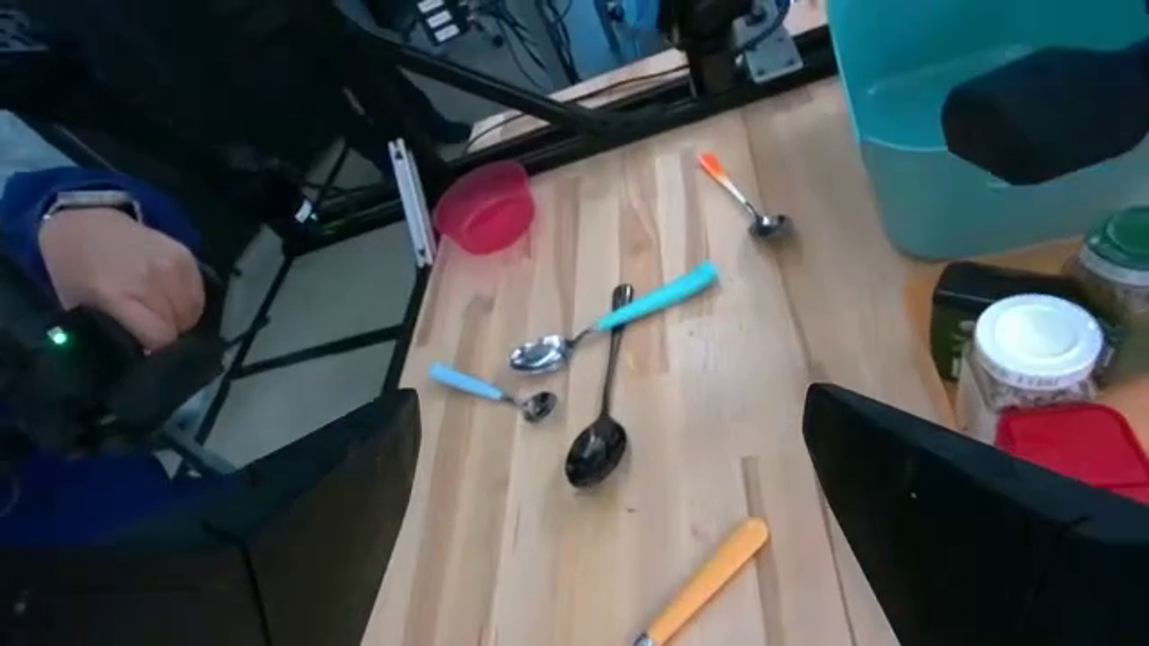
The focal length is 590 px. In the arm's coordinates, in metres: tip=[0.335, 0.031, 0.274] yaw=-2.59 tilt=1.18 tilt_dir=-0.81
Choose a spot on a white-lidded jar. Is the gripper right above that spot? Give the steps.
White-lidded jar: pixel (1034, 349)
Where the gripper would land: below the picture
Error right in the picture ~ 0.129 m
Error up in the picture ~ 0.105 m
Picture right, in the arm's axes = (cos(yaw), sin(yaw)) = (cos(-2.59), sin(-2.59)) = (-0.852, -0.524)
Picture up, in the arm's axes = (-sin(yaw), cos(yaw)) = (0.524, -0.852)
Move = error right * picture right + error up * picture up = 0.129 * (-0.852, -0.524) + 0.105 * (0.524, -0.852) = (-0.055, -0.157) m
Target = tip + move = (0.335, 0.031) + (-0.055, -0.157) = (0.280, -0.126) m
Distance to move = sqrt((-0.055)**2 + (-0.157)**2) = 0.166 m
Lined up (within 0.02 m)? 0.166 >= 0.02, so no
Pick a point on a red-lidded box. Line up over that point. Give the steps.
Red-lidded box: pixel (1074, 438)
Where the gripper would land: below the picture
Error right in the picture ~ 0.131 m
Error up in the picture ~ 0.074 m
Picture right, in the arm's axes = (cos(yaw), sin(yaw)) = (cos(-2.59), sin(-2.59)) = (-0.852, -0.524)
Picture up, in the arm's axes = (-sin(yaw), cos(yaw)) = (0.524, -0.852)
Move = error right * picture right + error up * picture up = 0.131 * (-0.852, -0.524) + 0.074 * (0.524, -0.852) = (-0.073, -0.132) m
Target = tip + move = (0.335, 0.031) + (-0.073, -0.132) = (0.262, -0.101) m
Distance to move = sqrt((-0.073)**2 + (-0.132)**2) = 0.151 m
Already lined up (within 0.02 m)? 0.151 >= 0.02, so no
